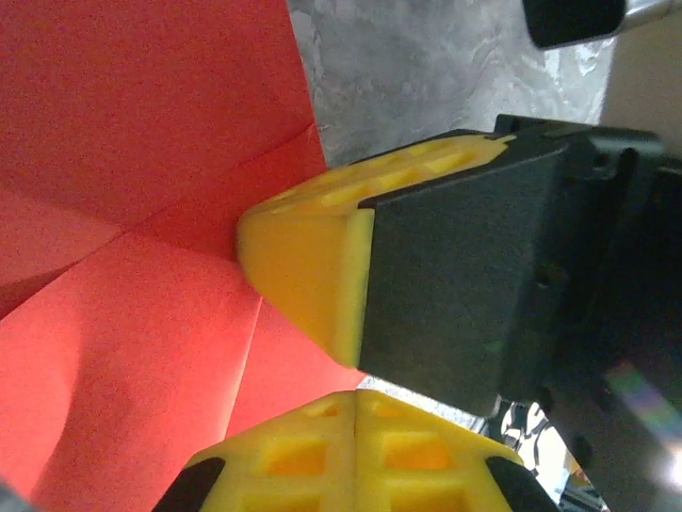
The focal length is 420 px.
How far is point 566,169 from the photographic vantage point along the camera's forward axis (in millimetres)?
79

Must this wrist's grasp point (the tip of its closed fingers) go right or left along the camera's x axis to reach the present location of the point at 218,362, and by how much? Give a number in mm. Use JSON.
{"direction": "left", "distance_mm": 35}

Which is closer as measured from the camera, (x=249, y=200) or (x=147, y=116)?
(x=147, y=116)

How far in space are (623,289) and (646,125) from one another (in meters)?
0.040

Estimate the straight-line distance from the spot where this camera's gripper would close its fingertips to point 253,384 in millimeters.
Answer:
40

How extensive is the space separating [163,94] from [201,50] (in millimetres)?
13

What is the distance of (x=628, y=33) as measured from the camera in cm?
10.2

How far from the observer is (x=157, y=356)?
95 millimetres

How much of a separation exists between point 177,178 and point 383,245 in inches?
1.86

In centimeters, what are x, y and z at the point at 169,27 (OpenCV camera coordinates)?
(-3.5, -4.5, 8.1)

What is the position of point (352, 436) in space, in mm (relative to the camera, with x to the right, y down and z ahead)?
(1, 30, 69)

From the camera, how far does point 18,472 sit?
0.259 ft

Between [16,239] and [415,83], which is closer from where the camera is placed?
[16,239]

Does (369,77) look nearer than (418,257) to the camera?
No

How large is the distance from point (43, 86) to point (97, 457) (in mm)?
75

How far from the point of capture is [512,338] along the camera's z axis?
87 millimetres

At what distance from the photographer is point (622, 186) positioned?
8.0 centimetres

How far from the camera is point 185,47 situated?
0.278 feet

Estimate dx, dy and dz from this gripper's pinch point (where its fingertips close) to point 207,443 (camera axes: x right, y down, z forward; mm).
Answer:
(-39, 15, 19)

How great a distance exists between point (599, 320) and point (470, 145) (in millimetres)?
48

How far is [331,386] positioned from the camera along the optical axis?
0.150 metres

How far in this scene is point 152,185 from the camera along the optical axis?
0.282 feet

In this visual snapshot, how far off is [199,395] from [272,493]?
5.6 centimetres

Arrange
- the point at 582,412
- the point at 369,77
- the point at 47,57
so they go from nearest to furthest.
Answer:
the point at 47,57, the point at 582,412, the point at 369,77

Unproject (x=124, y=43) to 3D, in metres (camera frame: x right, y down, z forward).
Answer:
(-0.041, -0.039, 0.076)

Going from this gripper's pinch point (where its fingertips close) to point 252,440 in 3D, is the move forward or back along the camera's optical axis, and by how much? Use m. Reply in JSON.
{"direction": "back", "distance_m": 0.025}

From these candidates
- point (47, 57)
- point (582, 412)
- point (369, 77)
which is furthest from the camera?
point (369, 77)
